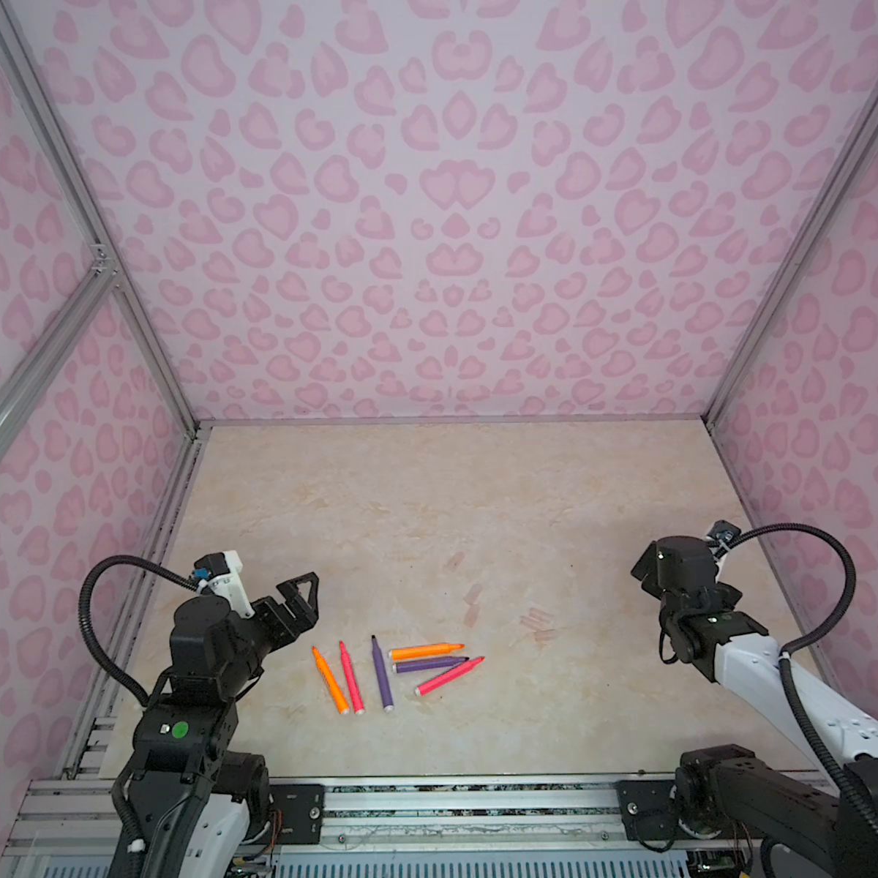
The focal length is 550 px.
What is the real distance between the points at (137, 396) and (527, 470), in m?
0.793
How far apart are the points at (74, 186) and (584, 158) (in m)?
0.791
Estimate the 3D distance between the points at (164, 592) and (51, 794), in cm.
32.1
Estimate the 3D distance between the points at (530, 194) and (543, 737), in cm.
85.5
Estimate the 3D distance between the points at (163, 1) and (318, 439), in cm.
74.6
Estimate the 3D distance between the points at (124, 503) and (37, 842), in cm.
53.1
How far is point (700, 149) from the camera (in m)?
0.845
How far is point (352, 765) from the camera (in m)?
0.799
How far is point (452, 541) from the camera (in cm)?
103.0
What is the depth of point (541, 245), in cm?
96.7
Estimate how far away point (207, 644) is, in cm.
55.5
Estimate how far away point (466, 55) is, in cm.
76.2
